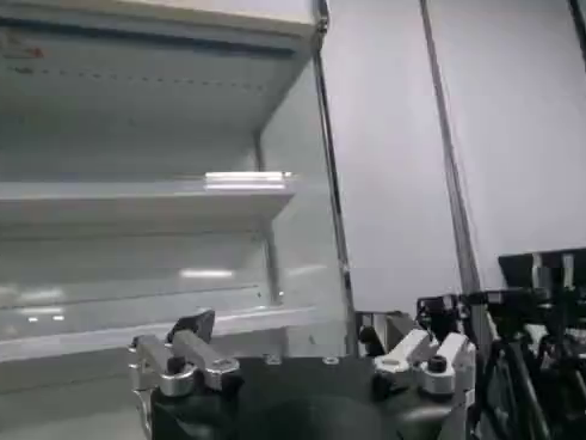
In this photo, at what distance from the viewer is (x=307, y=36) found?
1.012 metres

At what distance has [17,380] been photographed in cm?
102.7

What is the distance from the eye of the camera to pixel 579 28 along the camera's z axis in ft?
8.980

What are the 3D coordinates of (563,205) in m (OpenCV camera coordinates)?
(1.534, -0.084, 2.313)

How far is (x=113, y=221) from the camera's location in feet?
3.842

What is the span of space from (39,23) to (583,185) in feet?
9.064

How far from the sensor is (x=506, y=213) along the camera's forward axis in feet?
7.039

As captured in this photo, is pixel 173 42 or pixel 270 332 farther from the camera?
pixel 270 332

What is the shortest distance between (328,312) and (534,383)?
90.8 cm

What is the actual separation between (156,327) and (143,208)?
13.88 inches

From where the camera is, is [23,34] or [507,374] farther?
[507,374]

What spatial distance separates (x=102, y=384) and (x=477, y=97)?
226.0 centimetres

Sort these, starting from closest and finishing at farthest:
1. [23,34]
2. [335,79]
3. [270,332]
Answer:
[23,34]
[270,332]
[335,79]

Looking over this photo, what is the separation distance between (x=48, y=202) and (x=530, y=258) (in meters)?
2.005

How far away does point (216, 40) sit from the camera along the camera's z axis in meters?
1.002

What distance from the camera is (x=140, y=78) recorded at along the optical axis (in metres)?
1.110

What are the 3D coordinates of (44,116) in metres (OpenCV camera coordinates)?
(-0.796, -0.330, 1.213)

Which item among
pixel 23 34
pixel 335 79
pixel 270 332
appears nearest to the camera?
pixel 23 34

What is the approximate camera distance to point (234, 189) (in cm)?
100.0

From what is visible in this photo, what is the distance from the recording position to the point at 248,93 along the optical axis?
1.247 meters

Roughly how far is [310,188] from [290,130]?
224 mm

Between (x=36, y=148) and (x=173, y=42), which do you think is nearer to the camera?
(x=173, y=42)

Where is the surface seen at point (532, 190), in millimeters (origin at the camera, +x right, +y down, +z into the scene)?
(1326, -161, 2253)
